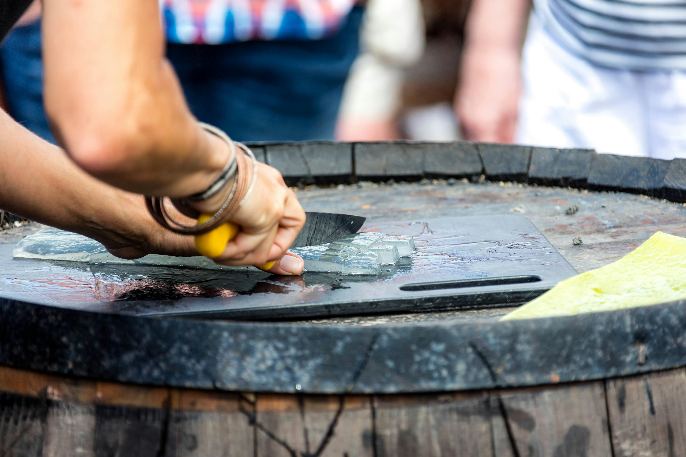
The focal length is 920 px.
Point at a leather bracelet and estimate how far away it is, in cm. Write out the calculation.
Position in the image: (223, 211)
Endpoints: (163, 226), (256, 171)
Span in pixels = √((256 − 163)² + (226 − 171)²) = 108 px
Physical span ≈ 7.8 cm
Depth = focal length × physical span ÷ span in pixels = 920 × 7.8 ÷ 108 = 66.4 cm
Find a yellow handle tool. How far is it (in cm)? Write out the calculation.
Position in the image: (219, 240)
Endpoints: (197, 223), (273, 265)
Span in pixels = √((273 − 197)² + (265 − 223)²) = 87 px
Physical span ≈ 6.4 cm
Depth = focal length × physical span ÷ span in pixels = 920 × 6.4 ÷ 87 = 67.7 cm
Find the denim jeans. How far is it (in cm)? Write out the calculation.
Position in the image: (269, 83)
Endpoints: (183, 89), (346, 77)
Span in pixels = √((346 − 183)² + (89 − 77)²) = 163 px
Physical span ≈ 30.4 cm
Depth = focal length × physical span ÷ span in pixels = 920 × 30.4 ÷ 163 = 171.6 cm
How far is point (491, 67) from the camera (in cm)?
178.0
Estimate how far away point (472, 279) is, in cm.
77.2
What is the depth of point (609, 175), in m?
1.08
